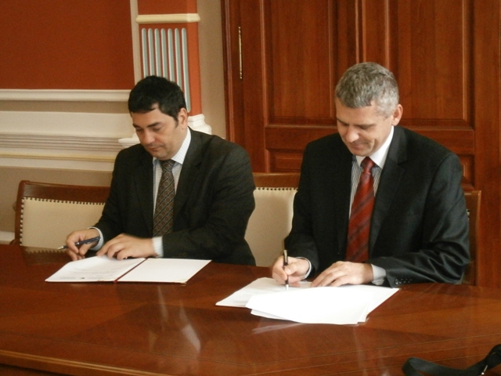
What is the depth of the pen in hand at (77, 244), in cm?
334.0
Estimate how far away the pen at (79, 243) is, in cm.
334.0
